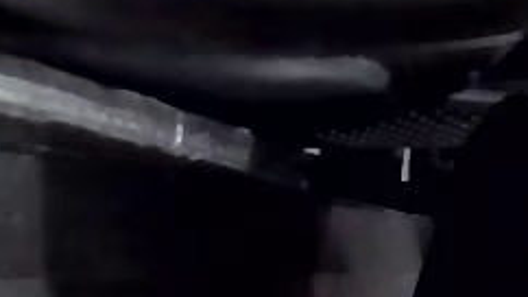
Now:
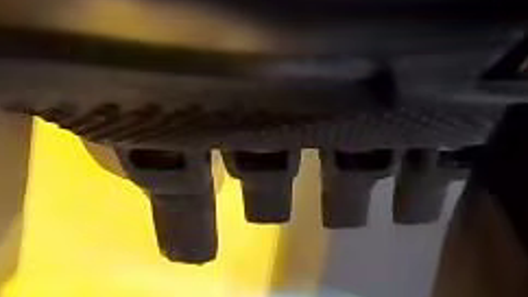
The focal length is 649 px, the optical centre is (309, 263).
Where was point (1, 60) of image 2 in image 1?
on the gripper
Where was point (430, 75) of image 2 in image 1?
on the gripper
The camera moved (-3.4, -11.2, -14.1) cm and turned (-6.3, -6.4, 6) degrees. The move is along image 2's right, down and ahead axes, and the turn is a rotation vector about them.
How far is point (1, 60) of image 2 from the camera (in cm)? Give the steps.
In image 1: it moves with the camera, so can't triangulate
Depth by eye ≈ 5.6 cm
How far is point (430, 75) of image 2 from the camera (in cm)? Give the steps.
In image 1: it moves with the camera, so can't triangulate
Depth by eye ≈ 5.6 cm
